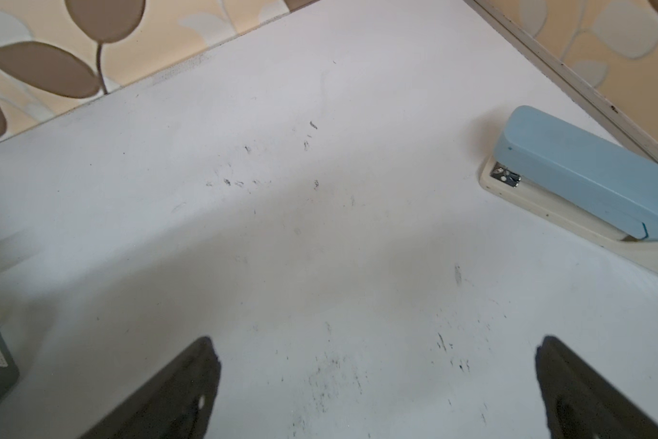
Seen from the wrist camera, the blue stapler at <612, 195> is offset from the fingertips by fourteen centimetres to the right.
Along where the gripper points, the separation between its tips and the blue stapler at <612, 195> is eleven centimetres.
